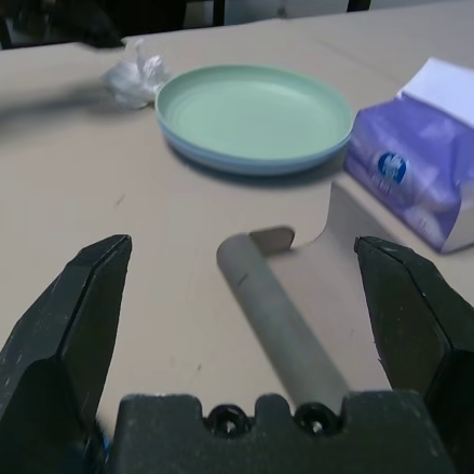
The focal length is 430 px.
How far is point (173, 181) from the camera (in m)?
0.354
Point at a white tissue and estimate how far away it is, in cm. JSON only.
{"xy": [136, 79], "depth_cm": 45.9}
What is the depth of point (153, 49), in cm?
61.2
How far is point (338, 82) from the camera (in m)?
0.532
